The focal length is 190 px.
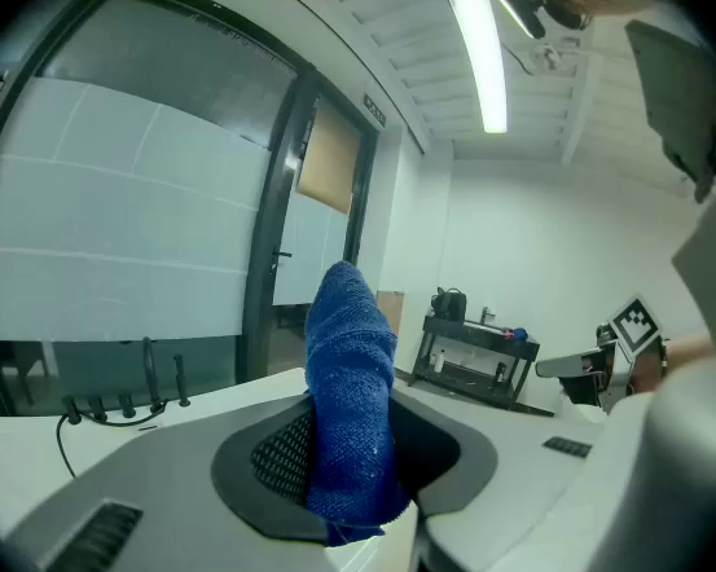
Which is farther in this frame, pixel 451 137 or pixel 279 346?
pixel 451 137

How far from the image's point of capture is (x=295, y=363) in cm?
146.7

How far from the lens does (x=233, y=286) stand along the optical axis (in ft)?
3.258

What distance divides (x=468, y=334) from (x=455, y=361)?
52.0 centimetres

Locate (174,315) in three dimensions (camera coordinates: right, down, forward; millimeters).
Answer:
(-909, 132, 740)

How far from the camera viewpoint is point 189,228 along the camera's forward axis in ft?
2.484

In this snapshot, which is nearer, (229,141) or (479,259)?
(229,141)

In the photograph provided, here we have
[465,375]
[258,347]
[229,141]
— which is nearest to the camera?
[229,141]

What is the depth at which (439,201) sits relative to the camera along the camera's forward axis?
1.936 meters

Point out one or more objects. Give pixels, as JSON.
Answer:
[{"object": "cloth", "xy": [350, 394]}]

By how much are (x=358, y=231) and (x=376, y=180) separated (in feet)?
1.678

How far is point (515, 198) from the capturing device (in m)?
1.647

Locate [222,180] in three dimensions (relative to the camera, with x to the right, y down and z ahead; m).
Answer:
(-0.704, -0.566, 0.836)

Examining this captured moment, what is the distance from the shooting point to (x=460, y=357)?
5.908 ft

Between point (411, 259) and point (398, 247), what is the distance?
0.331 meters

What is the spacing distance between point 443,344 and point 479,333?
0.541 m

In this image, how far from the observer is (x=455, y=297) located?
1605mm

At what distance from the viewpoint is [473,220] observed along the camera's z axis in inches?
74.23
